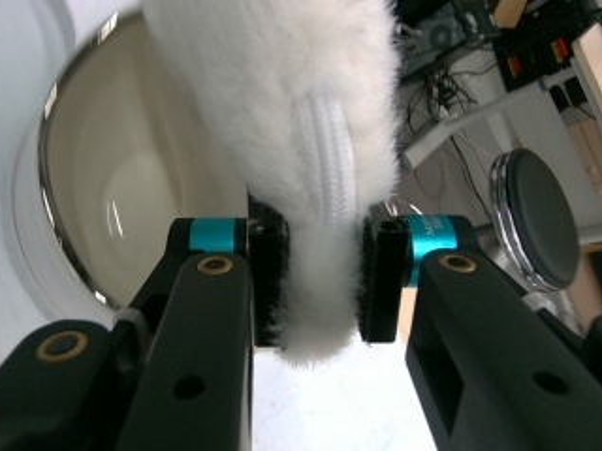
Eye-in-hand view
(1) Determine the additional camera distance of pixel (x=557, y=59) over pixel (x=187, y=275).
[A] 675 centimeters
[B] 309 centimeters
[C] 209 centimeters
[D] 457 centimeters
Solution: C
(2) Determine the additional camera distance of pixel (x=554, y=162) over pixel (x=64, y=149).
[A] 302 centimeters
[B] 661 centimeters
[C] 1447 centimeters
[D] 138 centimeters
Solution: D
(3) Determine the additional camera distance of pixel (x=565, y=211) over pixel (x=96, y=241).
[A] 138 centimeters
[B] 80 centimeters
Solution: B
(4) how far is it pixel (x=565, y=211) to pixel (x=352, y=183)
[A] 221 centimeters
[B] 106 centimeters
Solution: B
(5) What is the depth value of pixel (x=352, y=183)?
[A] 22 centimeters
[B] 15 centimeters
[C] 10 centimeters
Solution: C
